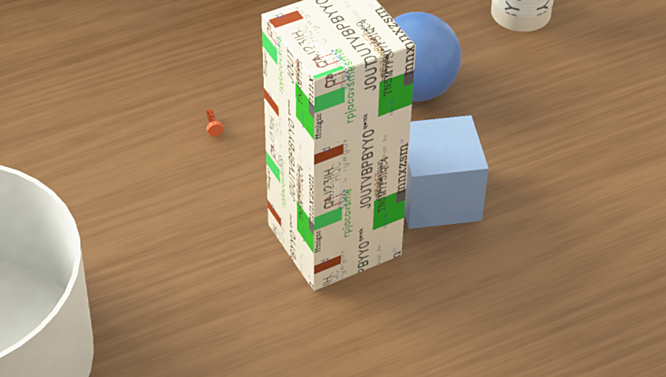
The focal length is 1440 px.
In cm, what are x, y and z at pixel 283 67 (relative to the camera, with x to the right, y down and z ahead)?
(-3.0, -7.3, 86.9)

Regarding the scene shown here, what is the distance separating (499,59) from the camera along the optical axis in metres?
1.132

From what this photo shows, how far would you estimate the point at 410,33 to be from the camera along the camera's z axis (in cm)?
105.3

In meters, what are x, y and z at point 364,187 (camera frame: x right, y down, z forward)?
(0.020, -0.001, 0.919)

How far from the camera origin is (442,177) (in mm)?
975

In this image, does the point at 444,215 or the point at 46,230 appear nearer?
the point at 46,230

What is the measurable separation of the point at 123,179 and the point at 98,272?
0.287 ft

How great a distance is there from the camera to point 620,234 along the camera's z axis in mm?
1007

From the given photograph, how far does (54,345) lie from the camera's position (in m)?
0.847

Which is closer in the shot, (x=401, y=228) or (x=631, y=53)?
(x=401, y=228)

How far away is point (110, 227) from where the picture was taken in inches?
39.60

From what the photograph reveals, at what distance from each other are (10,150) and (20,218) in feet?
0.429

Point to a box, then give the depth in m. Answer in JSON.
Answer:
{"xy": [337, 133], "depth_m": 0.871}

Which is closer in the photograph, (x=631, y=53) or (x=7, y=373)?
(x=7, y=373)

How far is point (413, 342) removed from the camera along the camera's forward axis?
94.0cm

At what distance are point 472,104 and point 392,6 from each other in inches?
5.06

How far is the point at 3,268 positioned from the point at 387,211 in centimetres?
26.2

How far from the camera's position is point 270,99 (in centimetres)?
91.1
